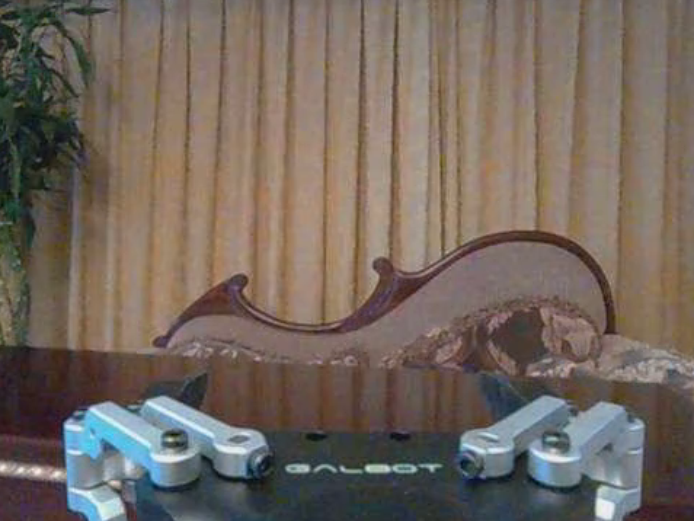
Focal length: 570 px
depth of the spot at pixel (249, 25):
2.75m
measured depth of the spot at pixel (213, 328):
2.17m
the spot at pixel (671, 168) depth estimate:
2.54m
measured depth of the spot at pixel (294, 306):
2.73m
